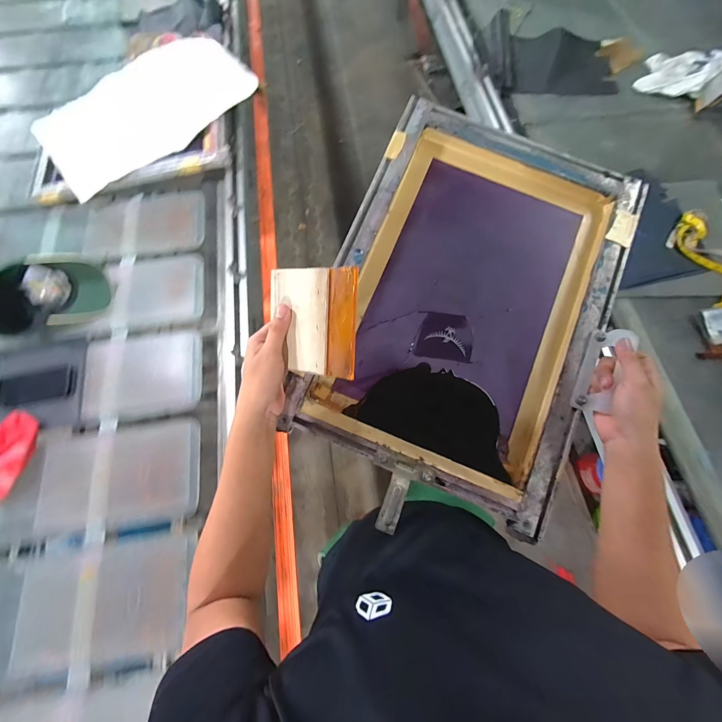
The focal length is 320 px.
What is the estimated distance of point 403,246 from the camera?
49.6cm

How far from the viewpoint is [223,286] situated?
81.9 cm

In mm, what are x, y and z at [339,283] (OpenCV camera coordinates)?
(-23, -83, 343)

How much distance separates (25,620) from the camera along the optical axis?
0.589 metres

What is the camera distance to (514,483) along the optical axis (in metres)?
0.444

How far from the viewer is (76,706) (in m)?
0.543

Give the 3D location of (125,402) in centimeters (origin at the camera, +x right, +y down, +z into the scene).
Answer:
(-54.4, 9.6, 73.9)

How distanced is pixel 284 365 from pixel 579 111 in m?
1.405

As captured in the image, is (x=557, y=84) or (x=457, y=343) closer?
(x=457, y=343)

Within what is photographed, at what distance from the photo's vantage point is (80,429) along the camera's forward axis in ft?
2.292

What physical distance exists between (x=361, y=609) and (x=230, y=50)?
1572 millimetres

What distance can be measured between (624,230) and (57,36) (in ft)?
6.719

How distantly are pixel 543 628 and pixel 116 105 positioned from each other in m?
1.549

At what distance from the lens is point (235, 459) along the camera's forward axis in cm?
36.8

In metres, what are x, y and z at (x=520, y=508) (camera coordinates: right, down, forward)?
(0.209, 0.194, 0.420)

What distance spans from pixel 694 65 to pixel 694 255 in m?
0.714

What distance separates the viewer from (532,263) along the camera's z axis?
1.646 ft

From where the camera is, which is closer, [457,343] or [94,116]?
[457,343]

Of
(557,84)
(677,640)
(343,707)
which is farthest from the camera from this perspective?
(557,84)

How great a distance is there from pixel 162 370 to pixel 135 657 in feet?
1.817

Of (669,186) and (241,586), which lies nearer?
(241,586)

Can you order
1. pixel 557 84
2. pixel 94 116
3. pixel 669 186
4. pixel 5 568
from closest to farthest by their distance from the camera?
pixel 5 568 < pixel 669 186 < pixel 94 116 < pixel 557 84

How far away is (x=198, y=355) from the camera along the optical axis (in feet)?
2.554
